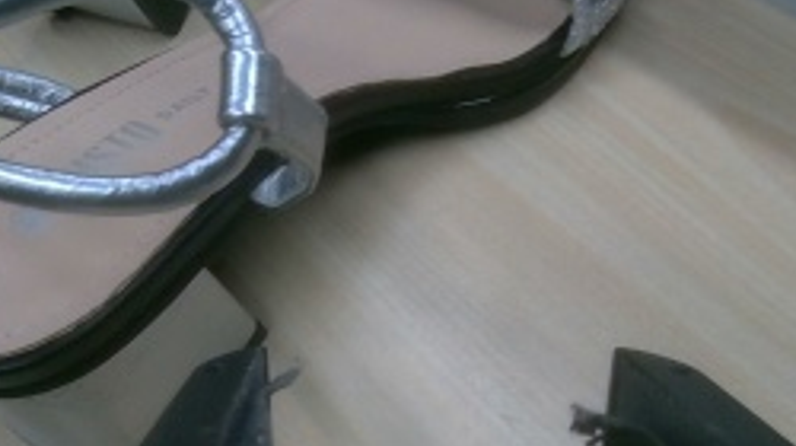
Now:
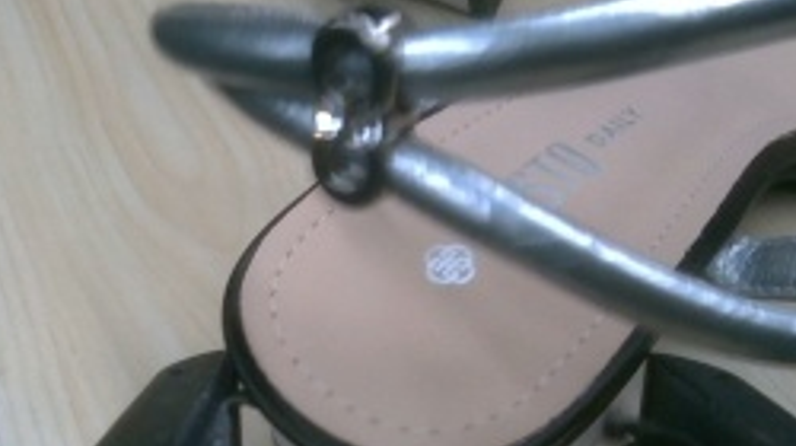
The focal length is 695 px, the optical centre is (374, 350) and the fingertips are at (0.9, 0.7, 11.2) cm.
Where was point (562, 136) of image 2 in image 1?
[137, 115]
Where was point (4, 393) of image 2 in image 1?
out of view
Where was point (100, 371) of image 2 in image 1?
out of view
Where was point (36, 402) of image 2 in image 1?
out of view
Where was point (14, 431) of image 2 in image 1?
out of view
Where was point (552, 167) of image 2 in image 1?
[122, 140]
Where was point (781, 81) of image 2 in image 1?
[364, 52]
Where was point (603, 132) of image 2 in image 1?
[172, 108]
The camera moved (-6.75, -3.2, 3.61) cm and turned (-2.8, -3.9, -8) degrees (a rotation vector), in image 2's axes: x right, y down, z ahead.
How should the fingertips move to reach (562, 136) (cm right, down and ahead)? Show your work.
Same point in image 1: (137, 115)
Lens distortion: small
Without the rotation = (137, 115) rotated by (2.8, 3.9, 8) degrees = (222, 54)
Parallax in x = 222 - 562 = -340 px
Pixels from centre = 222 - 374 = -152 px
Depth = (focal length * move right - pixels from centre * move ahead) / parallax = (695 * (-6.75) - (-152) * 3.61) / (-340) = (-4691.25 - (-548.72)) / (-340) = -4142.53 / (-340) = 12.2 cm
Right of the camera = (x - centre x) * depth / focal length = (562 - 374) * 12.2 / 695 = 3.3 cm
Down from the camera = (y - centre y) * depth / focal length = (136 - 350) * 12.2 / 695 = -3.8 cm
From the fingertips = (right, down, depth) - fingertips = (3.3, -3.8, 12.2) - (0.9, 0.7, 11.2) = (2.4, -4.5, 1.0) cm
If I closed now, would that point be between the fingertips? no
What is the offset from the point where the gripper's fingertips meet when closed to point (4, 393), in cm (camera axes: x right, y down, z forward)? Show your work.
Same point in image 1: out of view, so can't triangulate
Depth by eye: about 15.1 cm
Right of the camera = (x - centre x) * depth / focal length = (4 - 374) * 15.1 / 695 = -8.0 cm
Down from the camera = (y - centre y) * depth / focal length = (393 - 350) * 15.1 / 695 = 0.9 cm
From the fingertips = (right, down, depth) - fingertips = (-8.0, 0.9, 15.1) - (0.9, 0.7, 11.2) = (-8.9, 0.2, 3.9) cm
If I closed now, would that point be between the fingertips? no
